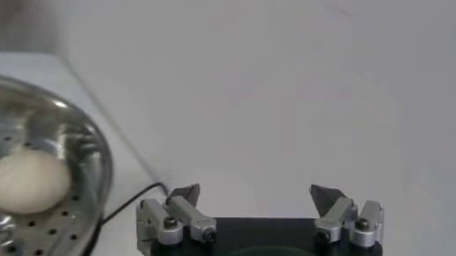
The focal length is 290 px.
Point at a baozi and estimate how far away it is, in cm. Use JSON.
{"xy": [27, 178], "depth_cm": 29.8}
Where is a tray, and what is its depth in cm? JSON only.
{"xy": [71, 148], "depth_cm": 37.0}
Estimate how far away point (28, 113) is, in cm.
37.0
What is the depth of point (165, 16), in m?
0.542
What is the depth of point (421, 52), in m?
0.292
